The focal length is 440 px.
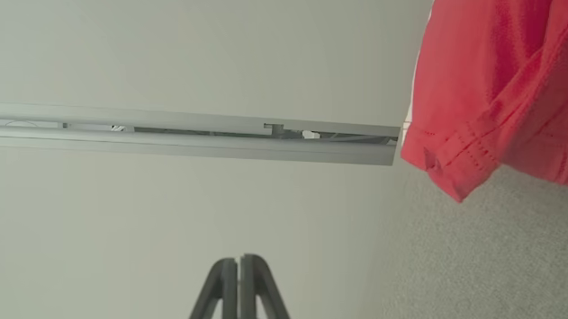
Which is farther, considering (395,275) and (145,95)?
(145,95)

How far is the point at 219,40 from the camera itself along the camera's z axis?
65.3 centimetres

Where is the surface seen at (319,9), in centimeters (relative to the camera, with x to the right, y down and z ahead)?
(4.3, -20.1, 65.0)

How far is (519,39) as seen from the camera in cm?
18.6

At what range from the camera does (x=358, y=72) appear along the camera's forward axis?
68.3 cm

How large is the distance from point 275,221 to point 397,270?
1.122 feet

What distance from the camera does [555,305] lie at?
22.3 centimetres

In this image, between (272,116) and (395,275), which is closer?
(395,275)

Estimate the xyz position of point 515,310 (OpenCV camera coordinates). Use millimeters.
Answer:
(128, 84, 250)

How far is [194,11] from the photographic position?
2.094ft

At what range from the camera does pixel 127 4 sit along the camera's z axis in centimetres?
63.0

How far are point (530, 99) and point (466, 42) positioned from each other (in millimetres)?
57

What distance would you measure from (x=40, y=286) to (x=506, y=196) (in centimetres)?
79.3

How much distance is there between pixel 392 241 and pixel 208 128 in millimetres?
355

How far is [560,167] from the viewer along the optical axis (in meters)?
0.18

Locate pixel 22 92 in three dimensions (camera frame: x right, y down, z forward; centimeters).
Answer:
(-39.9, -10.5, 65.7)

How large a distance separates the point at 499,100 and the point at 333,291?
0.66 m

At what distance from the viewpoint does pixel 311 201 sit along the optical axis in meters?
0.74

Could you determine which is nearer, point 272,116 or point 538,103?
point 538,103

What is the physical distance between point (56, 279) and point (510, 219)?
76.3 cm

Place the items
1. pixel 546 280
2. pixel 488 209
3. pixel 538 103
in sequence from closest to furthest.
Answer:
1. pixel 538 103
2. pixel 546 280
3. pixel 488 209

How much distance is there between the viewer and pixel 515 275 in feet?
0.84

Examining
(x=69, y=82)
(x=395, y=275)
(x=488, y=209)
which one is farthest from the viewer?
(x=69, y=82)
